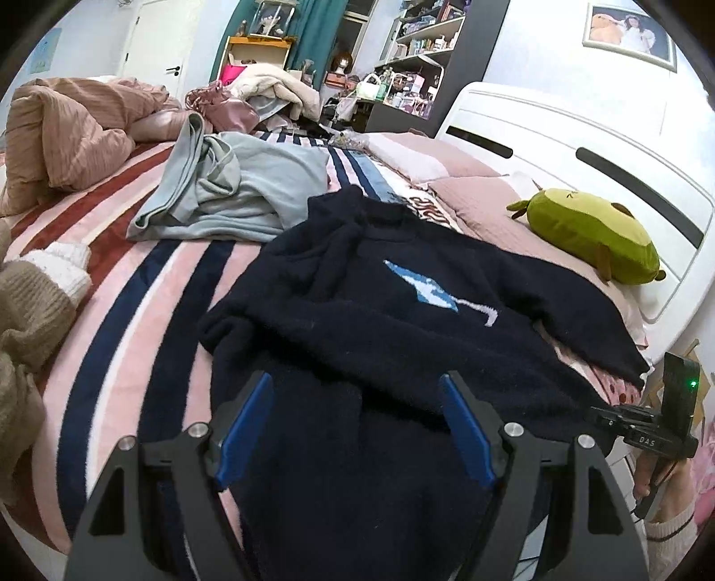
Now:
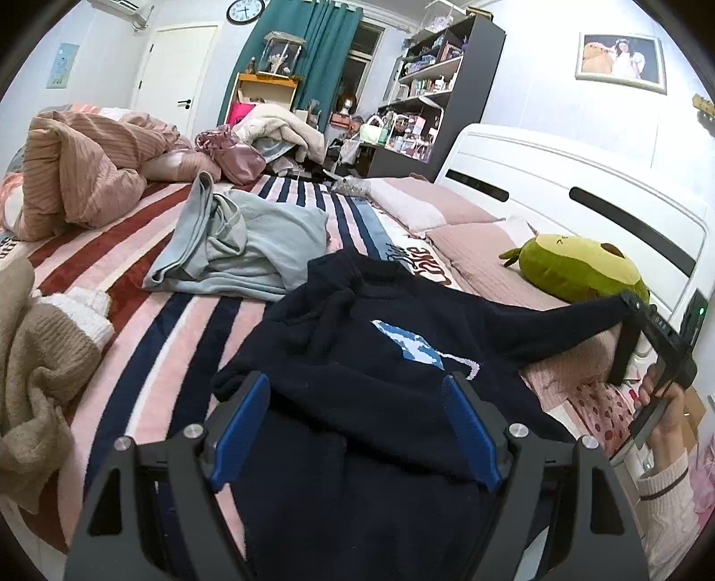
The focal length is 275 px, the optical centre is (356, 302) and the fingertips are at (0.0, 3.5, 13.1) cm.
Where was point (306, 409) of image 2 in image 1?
[313, 354]
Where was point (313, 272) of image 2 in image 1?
[315, 208]
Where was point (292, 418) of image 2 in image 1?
[296, 363]
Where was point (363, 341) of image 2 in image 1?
[373, 279]
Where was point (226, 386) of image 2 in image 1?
[214, 330]
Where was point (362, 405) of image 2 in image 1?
[378, 348]
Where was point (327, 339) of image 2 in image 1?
[333, 276]
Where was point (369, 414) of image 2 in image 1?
[387, 359]
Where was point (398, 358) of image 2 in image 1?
[413, 299]
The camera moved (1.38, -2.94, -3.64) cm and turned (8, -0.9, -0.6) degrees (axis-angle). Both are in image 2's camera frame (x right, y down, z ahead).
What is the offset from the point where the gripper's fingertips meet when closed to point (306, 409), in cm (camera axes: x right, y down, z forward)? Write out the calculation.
Match in image 1: (313, 354)
Lens distortion: too large to triangulate
Depth by eye ~ 21.5 cm
Right of the camera ~ -4.2 cm
Down from the camera ~ 9.0 cm
From the fingertips = (right, down, depth) - fingertips = (-4.2, 9.0, 21.5) - (0.0, 3.5, 13.1) = (-4.2, 5.5, 8.4) cm
Would the fingertips close on that exact spot? no
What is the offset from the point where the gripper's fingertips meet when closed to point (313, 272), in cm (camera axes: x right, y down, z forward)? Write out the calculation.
Match in image 1: (315, 208)
Lens distortion: too large to triangulate
Depth by eye ~ 36.6 cm
Right of the camera = (x - centre x) * depth / focal length = (313 - 356) * 36.6 / 275 = -5.7 cm
Down from the camera = (y - centre y) * depth / focal length = (272 - 302) * 36.6 / 275 = -4.0 cm
From the fingertips = (right, down, depth) - fingertips = (-5.7, -4.0, 36.6) - (0.0, 3.5, 13.1) = (-5.7, -7.5, 23.5) cm
Would the fingertips close on that exact spot? no
